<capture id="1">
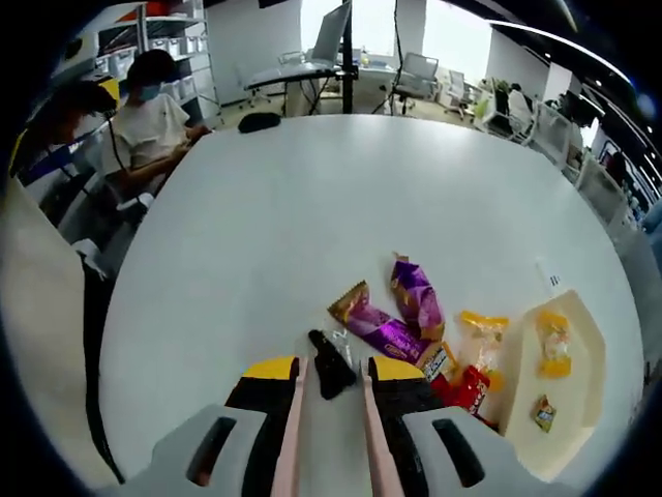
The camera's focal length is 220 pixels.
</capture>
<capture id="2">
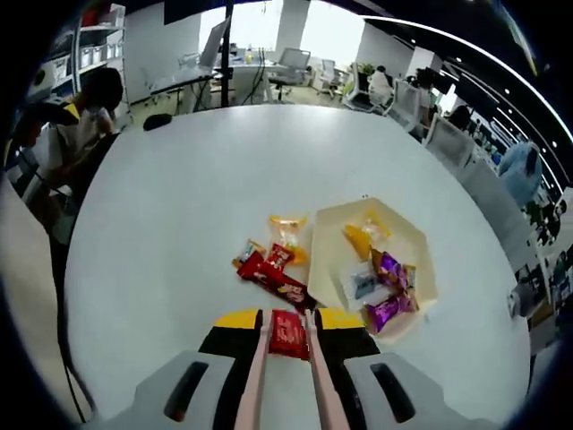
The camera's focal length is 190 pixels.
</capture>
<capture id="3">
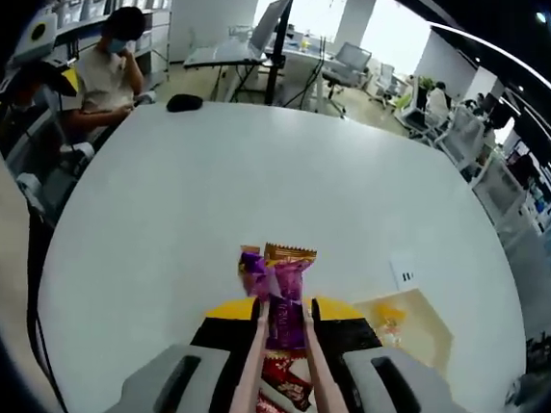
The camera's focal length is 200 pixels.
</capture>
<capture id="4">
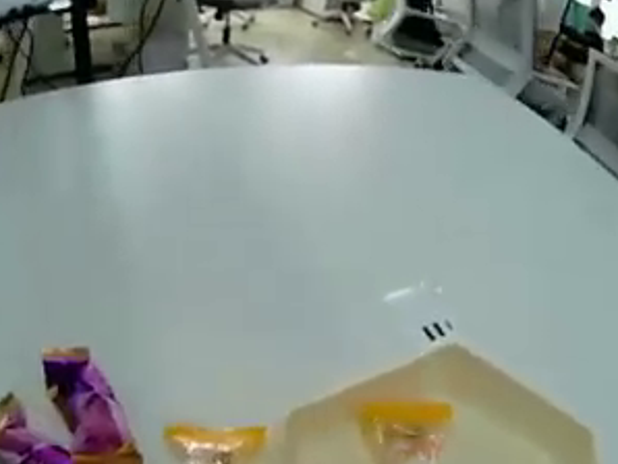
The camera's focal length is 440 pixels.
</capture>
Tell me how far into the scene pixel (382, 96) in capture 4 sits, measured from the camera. The depth is 62.1 cm.
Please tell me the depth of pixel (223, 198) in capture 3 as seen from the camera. I'd estimate 29.8 cm.
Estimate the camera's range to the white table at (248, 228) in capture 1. Somewhere near 22.8 cm.
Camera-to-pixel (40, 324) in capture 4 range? The depth is 23.8 cm.
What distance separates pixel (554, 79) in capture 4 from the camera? Maybe 160.0 cm.
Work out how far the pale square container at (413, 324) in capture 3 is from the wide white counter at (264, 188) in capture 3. About 30.8 cm, straight-line.
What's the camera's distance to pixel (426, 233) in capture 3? Estimated at 32.7 cm.
